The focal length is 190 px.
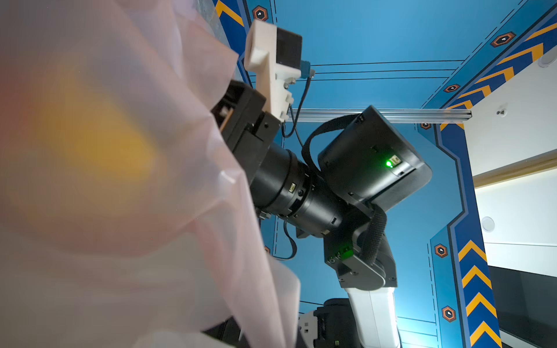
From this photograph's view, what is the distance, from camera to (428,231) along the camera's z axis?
30.02 inches

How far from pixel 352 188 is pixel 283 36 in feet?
0.435

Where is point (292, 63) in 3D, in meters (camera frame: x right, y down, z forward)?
(0.019, -0.087, 0.169)

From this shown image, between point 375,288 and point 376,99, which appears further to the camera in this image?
point 376,99

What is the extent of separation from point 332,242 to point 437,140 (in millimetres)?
952

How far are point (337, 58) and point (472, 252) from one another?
0.831 m

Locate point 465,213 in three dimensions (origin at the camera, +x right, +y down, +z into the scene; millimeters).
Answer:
(760, 154, 760)

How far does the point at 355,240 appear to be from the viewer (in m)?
0.176

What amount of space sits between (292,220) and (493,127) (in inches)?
105.05

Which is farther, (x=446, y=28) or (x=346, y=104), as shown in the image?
(x=346, y=104)

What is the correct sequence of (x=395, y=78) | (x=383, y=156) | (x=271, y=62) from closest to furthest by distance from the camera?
1. (x=383, y=156)
2. (x=271, y=62)
3. (x=395, y=78)

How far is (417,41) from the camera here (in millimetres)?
577

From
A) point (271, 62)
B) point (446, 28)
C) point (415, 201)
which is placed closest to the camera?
point (271, 62)

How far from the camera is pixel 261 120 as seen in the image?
0.127 meters

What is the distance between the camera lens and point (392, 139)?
13.1 centimetres

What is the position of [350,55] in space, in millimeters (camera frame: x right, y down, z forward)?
(261, -359, 645)

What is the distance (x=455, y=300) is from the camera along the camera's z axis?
694 mm

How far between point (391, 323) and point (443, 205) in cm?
76.0

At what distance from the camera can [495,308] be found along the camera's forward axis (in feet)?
2.203

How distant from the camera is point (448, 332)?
67.4 centimetres

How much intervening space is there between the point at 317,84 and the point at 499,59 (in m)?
0.550

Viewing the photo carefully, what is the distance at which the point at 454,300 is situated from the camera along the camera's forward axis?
27.36 inches

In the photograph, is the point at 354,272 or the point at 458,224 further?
the point at 458,224
